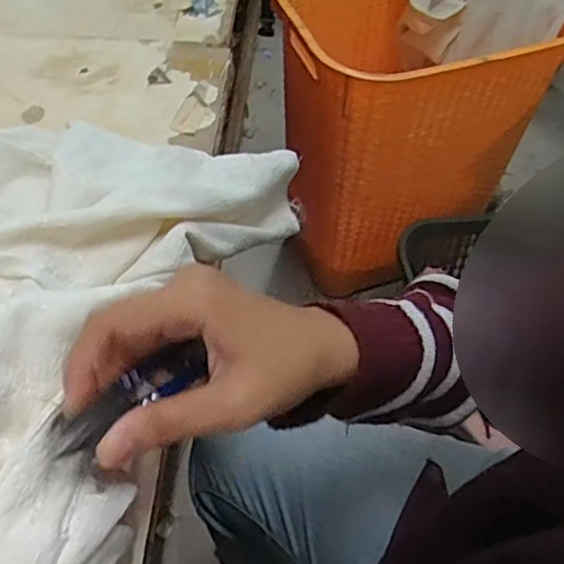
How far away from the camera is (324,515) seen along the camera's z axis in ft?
1.80

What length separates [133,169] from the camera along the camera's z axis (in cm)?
42.4

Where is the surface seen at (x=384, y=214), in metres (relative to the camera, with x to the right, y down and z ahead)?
(0.183, -0.122, 1.086)

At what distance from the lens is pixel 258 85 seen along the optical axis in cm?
169.2

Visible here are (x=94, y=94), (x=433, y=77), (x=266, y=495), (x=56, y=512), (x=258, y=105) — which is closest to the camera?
(x=56, y=512)

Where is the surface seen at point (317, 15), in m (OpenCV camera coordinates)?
(0.063, -0.465, 1.046)

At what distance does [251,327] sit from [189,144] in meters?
0.27

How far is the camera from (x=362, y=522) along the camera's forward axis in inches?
20.95

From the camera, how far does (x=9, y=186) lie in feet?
1.36

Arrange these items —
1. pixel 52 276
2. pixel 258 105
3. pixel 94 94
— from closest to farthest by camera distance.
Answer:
pixel 52 276 → pixel 94 94 → pixel 258 105

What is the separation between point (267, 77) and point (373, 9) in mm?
760

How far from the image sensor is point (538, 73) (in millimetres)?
891

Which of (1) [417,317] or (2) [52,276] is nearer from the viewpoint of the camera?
(2) [52,276]

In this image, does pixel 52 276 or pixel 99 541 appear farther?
pixel 52 276

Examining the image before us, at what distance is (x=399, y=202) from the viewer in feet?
3.49

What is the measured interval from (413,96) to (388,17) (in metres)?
0.32

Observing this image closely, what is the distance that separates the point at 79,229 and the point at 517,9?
89.1cm

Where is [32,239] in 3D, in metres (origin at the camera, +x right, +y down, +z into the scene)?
(-0.123, -0.021, 0.306)

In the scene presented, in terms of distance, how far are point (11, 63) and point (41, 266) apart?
0.33 meters

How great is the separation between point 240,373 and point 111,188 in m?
0.20

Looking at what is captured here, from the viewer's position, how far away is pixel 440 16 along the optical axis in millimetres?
1011

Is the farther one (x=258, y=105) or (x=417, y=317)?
(x=258, y=105)

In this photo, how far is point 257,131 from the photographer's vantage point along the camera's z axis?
63.30 inches
